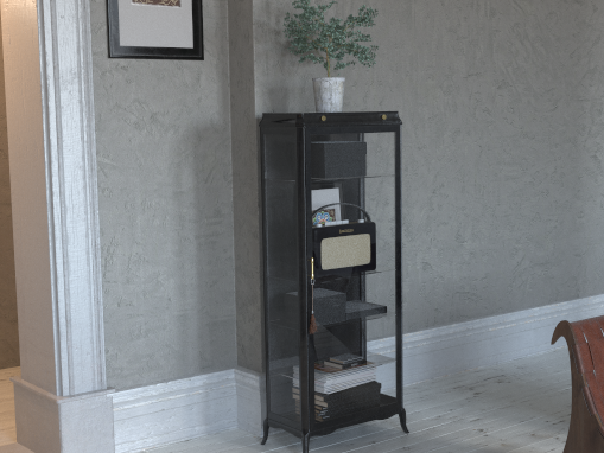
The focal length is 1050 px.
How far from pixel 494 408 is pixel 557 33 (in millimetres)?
2330

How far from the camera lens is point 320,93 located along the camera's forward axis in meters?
4.48

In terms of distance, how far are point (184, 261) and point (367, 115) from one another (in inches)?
41.1

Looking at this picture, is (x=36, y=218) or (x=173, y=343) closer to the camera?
(x=36, y=218)

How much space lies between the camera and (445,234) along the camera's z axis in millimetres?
5704

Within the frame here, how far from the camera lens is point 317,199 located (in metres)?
4.36

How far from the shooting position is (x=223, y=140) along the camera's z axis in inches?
189

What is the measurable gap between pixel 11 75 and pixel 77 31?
40 cm

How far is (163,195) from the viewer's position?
182 inches

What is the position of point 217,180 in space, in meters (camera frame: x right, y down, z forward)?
(-0.38, -0.21, 4.79)

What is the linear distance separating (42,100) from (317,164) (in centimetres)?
113

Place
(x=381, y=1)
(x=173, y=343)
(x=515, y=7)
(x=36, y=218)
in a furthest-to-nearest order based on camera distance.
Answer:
(x=515, y=7), (x=381, y=1), (x=173, y=343), (x=36, y=218)

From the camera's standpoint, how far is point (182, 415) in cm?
477

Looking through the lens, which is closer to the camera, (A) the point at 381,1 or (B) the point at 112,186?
(B) the point at 112,186

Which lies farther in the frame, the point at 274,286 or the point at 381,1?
the point at 381,1

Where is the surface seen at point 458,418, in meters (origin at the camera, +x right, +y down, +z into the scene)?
(0.75, 0.92, 4.99)

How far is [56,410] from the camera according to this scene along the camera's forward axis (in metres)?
4.39

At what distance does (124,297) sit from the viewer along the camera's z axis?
4.56m

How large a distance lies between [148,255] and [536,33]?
2753 millimetres

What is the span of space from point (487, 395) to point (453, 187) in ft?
3.76

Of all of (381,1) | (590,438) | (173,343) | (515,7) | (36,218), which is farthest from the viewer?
(515,7)

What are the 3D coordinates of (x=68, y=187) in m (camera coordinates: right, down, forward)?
(-0.95, -0.16, 4.34)

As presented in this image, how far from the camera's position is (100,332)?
4.48 m
